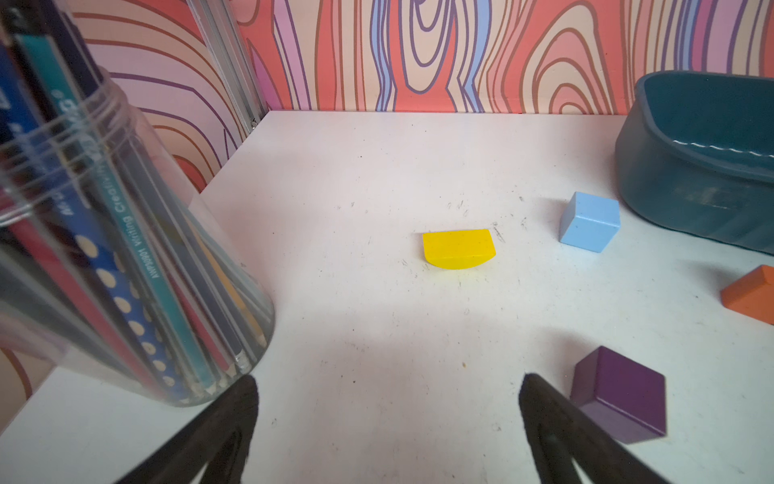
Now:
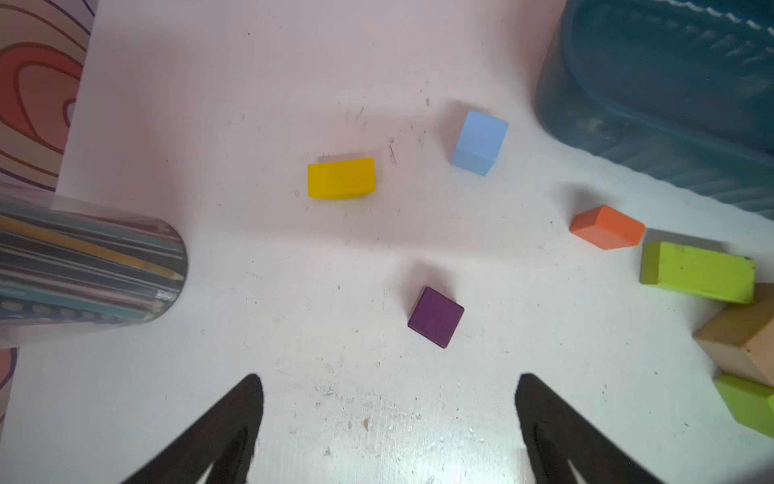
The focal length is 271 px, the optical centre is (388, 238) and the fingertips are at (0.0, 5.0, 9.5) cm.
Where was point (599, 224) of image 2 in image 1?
[770, 283]
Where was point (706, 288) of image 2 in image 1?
out of view
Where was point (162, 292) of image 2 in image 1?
[242, 355]
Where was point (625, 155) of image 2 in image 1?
[747, 226]
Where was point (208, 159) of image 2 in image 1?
[314, 233]
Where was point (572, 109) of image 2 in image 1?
[678, 184]
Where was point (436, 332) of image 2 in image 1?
[642, 408]
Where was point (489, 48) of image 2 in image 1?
[561, 168]
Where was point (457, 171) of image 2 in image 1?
[569, 248]
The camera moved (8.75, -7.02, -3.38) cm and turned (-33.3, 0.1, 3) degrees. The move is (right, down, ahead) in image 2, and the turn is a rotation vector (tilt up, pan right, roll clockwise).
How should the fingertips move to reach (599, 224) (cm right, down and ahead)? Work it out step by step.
In image 1: (770, 283)
Lens distortion: small
With the camera's turn undone = (770, 283) rotated by (33.3, -0.1, -3) degrees = (805, 95)
Parallax in x = 805 - 599 = 206 px
Pixels from centre = 805 - 388 = 417 px
Depth = (focal length * move right - pixels from centre * move ahead) / parallax = (271 * 8.75 - 417 * (-3.38)) / 206 = (2371.25 - (-1409.46)) / 206 = 3780.71 / 206 = 18.4 cm
Right of the camera: about 14.4 cm
Down from the camera: about -0.8 cm
Offset = (right, down, depth) - fingertips = (14.4, -0.8, 18.4) - (0.0, 5.0, 9.5) = (14.4, -5.8, 8.9) cm
Between the fingers? no
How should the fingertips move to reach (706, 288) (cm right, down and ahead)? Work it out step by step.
In image 1: out of view, so can't triangulate
Depth: about 18.1 cm
Right of the camera: about 21.3 cm
Down from the camera: about 3.2 cm
Offset = (right, down, depth) - fingertips = (21.3, 3.2, 18.1) - (0.0, 5.0, 9.5) = (21.3, -1.8, 8.6) cm
Between the fingers? no
